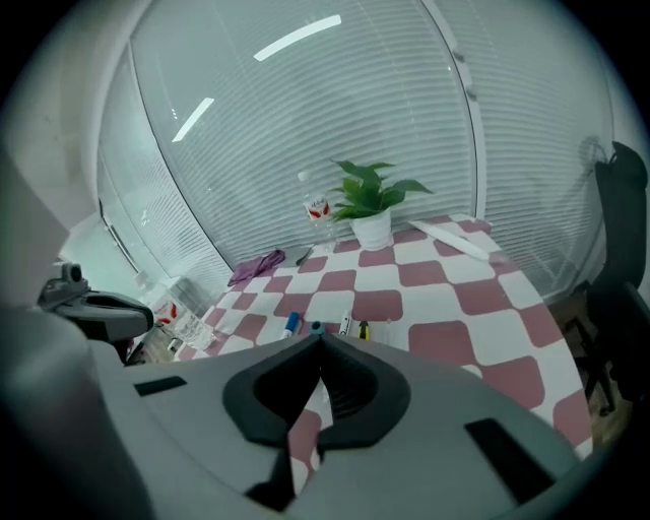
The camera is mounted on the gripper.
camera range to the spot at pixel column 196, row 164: 18 inches
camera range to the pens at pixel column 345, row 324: 9 inches
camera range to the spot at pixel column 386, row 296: 10 inches
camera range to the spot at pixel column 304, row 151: 16 inches
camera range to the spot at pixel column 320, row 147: 15 inches
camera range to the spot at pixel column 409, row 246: 13 inches
